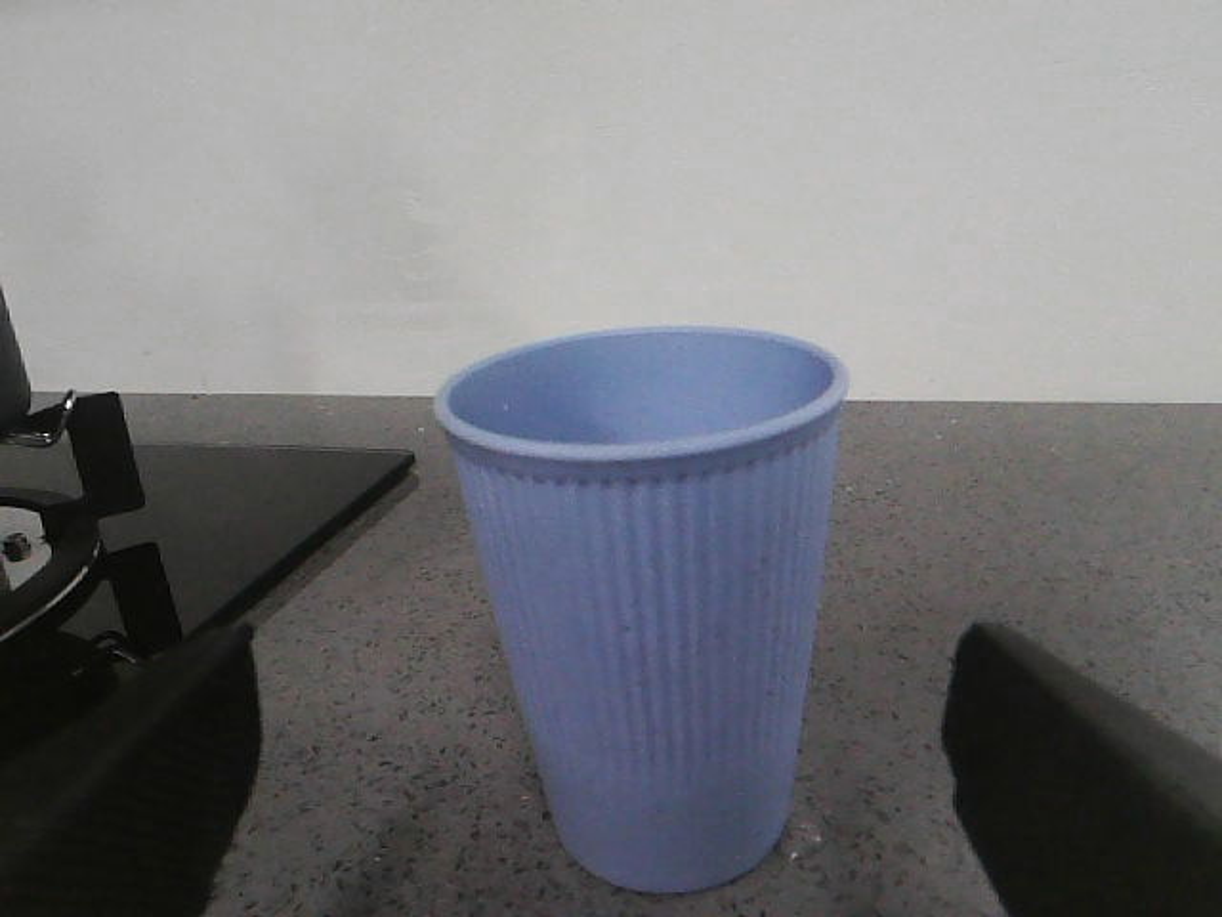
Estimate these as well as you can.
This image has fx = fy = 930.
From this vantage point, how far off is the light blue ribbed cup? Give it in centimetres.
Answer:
15.4 cm
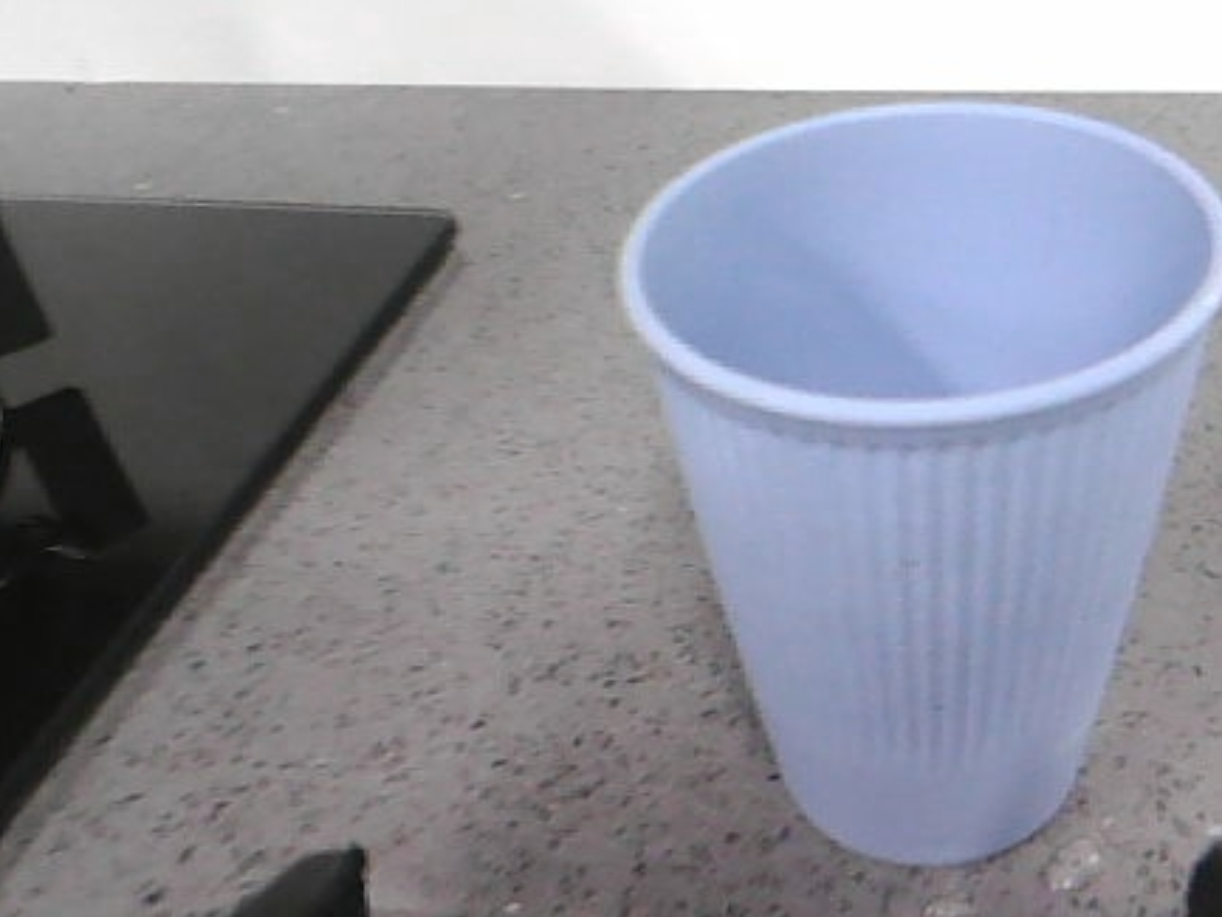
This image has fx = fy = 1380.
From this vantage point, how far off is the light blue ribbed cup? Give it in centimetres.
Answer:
21.8 cm
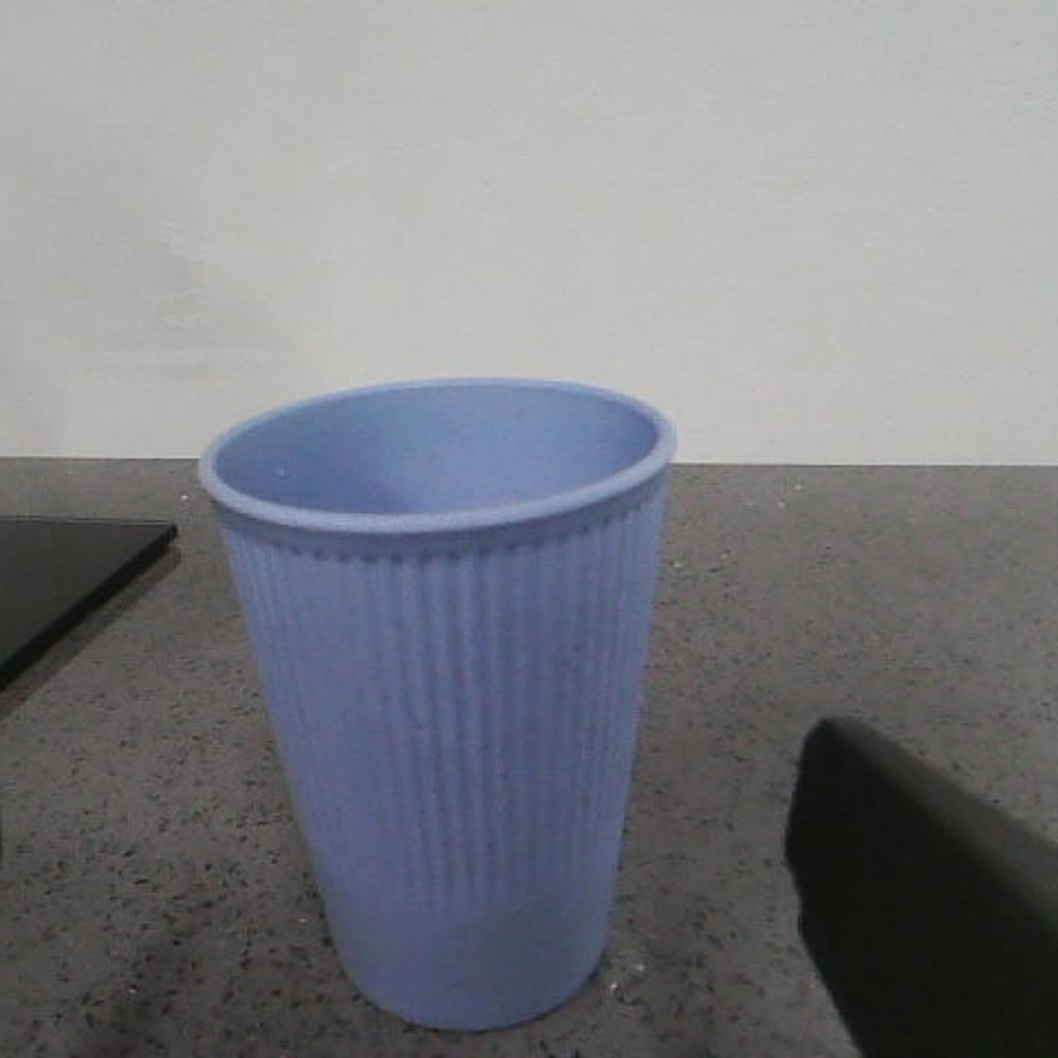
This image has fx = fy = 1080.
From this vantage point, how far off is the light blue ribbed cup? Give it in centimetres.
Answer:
15.5 cm
